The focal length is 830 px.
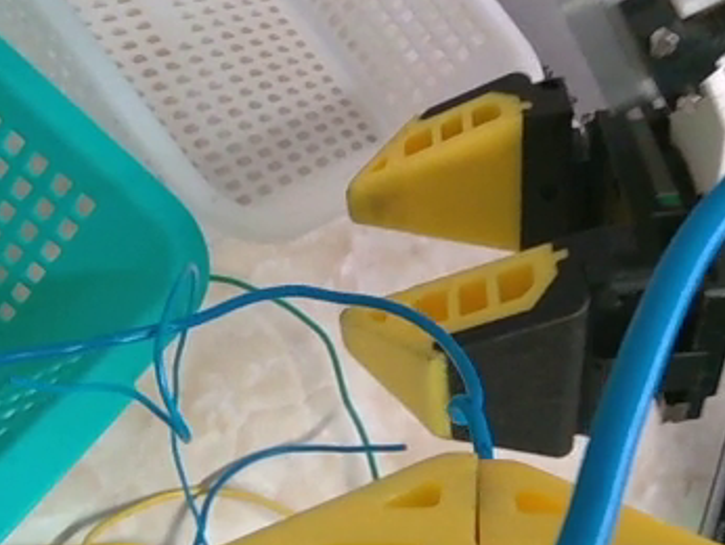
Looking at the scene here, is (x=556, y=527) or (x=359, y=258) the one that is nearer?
(x=556, y=527)

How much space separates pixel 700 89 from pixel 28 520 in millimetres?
285

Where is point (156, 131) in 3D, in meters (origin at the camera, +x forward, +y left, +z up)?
(0.308, 0.074, 0.052)

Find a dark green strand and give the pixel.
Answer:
(346, 399)

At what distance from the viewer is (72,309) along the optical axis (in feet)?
1.049

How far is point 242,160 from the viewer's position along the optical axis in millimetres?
457

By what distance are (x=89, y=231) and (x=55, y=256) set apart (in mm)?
21

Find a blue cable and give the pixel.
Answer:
[262, 296]

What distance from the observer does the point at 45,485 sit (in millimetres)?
239

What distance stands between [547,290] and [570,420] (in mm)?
39

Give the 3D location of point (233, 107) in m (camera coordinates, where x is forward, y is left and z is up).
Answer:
(0.471, 0.072, 0.093)

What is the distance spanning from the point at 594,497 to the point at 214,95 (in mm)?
435

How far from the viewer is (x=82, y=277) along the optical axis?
315 millimetres

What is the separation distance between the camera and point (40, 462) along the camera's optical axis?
240 millimetres

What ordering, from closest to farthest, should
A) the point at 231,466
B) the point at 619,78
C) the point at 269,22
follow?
the point at 619,78 → the point at 231,466 → the point at 269,22

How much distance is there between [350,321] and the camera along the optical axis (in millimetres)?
220

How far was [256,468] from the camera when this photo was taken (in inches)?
15.28

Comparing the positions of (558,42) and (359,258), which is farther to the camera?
(558,42)

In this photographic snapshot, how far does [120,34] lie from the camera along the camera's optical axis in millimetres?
454
